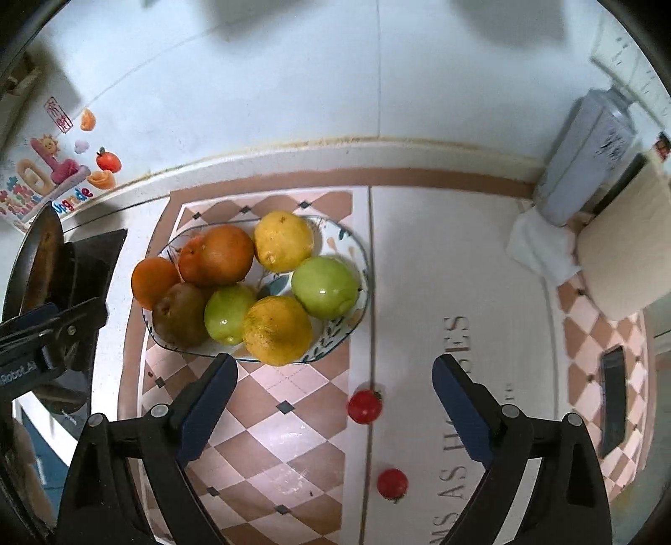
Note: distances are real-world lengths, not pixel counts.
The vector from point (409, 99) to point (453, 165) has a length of 12.2 centimeters.
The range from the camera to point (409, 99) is 23.8 centimeters.
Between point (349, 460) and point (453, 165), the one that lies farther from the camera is point (453, 165).
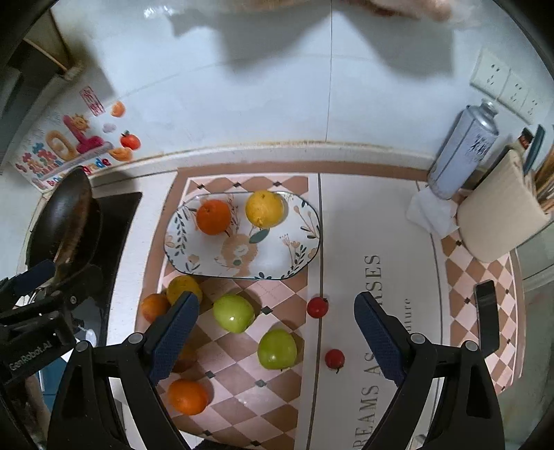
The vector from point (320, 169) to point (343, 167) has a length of 5.3 centimeters.
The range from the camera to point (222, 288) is 34.4 centimeters.
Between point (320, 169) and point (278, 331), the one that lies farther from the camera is point (320, 169).
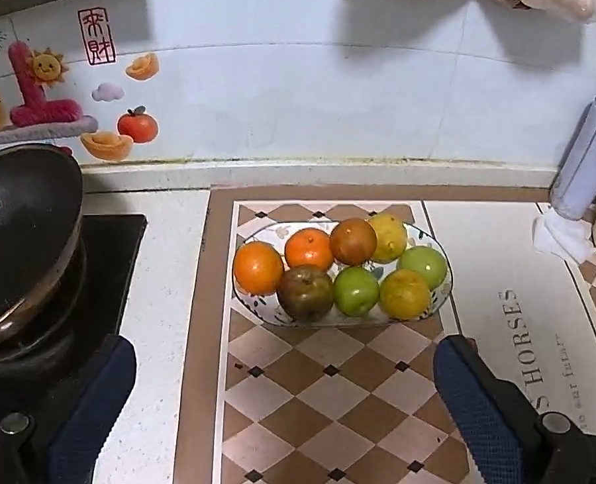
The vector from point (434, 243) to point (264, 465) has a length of 35.2 centimeters.
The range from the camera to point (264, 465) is 37.2 centimeters.
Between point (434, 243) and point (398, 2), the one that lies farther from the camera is point (434, 243).
